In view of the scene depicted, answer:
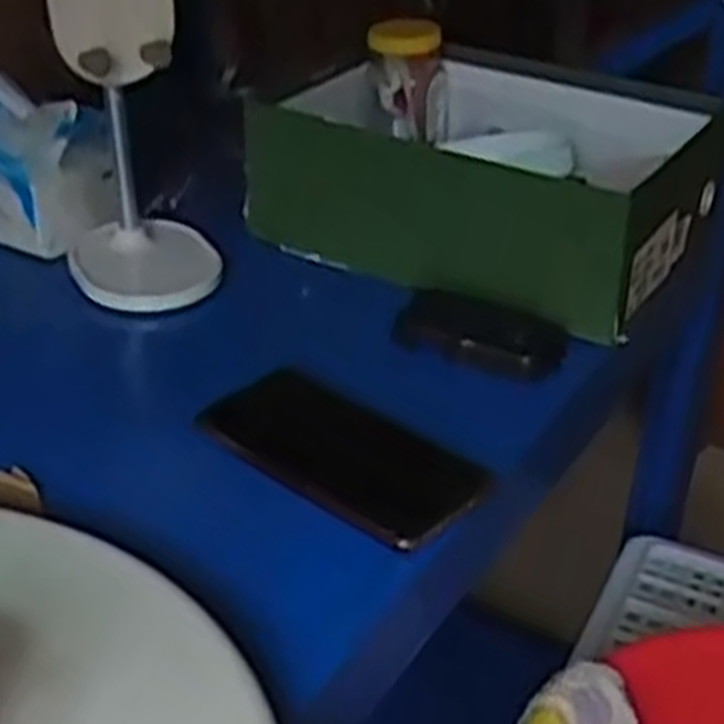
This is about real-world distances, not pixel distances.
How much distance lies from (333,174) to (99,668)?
42.7cm

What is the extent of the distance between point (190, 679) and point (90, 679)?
0.043 metres

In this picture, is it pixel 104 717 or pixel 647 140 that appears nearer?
pixel 104 717

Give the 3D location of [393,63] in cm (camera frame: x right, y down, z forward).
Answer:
(2.6, -25.1, 101.1)

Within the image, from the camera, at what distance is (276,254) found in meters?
0.906

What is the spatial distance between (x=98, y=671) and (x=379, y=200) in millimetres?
403

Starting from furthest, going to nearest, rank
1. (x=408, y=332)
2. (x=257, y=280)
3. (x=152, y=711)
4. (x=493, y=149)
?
1. (x=493, y=149)
2. (x=257, y=280)
3. (x=408, y=332)
4. (x=152, y=711)

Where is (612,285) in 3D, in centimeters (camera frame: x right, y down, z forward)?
(15.4, -4.7, 73.0)

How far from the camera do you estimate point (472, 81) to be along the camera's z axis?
3.260 feet

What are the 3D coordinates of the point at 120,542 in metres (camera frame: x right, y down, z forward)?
(-0.116, 0.087, 0.581)

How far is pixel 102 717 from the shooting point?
47.3 cm

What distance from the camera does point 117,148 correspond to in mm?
870

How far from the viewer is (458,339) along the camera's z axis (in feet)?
2.553

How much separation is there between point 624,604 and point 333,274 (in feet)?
1.134

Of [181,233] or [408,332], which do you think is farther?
[181,233]

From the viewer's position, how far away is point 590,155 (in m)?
1.041

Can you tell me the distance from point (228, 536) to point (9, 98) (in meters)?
0.368

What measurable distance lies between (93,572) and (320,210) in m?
0.388

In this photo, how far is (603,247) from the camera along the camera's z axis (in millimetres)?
699

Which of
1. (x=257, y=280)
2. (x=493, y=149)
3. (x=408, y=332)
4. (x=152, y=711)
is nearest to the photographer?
(x=152, y=711)

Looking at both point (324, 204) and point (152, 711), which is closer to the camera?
point (152, 711)

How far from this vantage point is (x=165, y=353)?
908 mm

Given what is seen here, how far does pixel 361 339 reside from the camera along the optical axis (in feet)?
2.923
